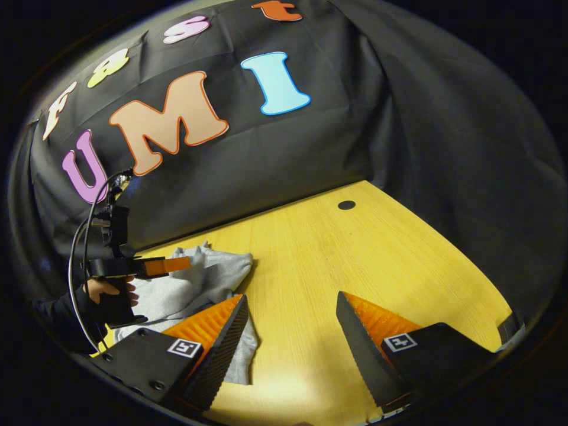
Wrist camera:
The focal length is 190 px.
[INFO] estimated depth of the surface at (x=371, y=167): 66.6 centimetres
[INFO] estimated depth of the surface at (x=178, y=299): 34.9 centimetres
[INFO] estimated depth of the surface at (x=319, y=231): 50.1 centimetres
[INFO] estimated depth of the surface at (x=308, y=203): 66.5 centimetres
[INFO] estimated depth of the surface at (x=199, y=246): 56.6 centimetres
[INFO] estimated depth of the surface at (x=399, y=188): 69.1 centimetres
